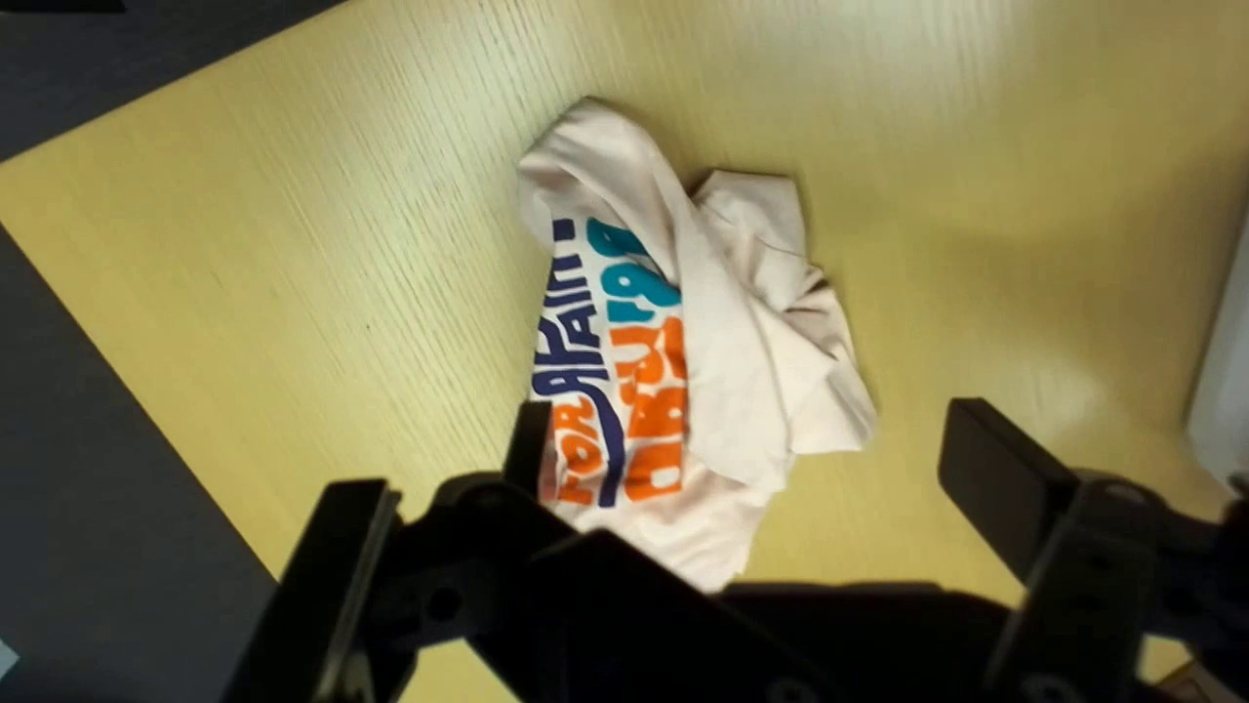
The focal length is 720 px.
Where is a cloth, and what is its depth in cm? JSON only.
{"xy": [696, 374], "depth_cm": 40.3}
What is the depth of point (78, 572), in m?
1.669
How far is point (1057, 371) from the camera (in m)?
0.441
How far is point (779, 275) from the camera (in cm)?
39.6
